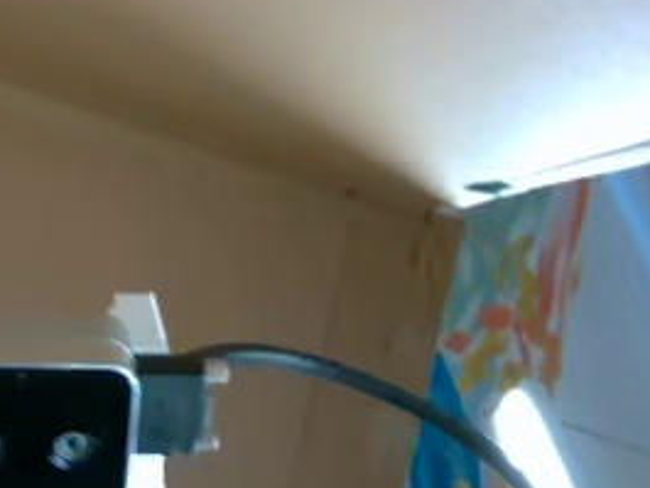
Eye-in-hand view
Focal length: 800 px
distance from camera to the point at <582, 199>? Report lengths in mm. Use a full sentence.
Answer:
In camera coordinates, the point at <582, 199> has a depth of 3047 mm.
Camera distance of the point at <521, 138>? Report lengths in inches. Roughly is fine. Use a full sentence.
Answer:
Along the camera's viewing axis, the point at <521, 138> is 28 in out.
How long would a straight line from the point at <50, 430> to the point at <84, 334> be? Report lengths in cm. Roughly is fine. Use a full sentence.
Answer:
A string stretched from the point at <50, 430> to the point at <84, 334> would measure 2 cm.
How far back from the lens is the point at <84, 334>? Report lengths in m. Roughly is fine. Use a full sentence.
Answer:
The point at <84, 334> sits 0.16 m from the camera.
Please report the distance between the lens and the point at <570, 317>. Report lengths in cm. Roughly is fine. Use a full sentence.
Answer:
The point at <570, 317> appears at a camera distance of 296 cm.
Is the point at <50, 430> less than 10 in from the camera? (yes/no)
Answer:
yes
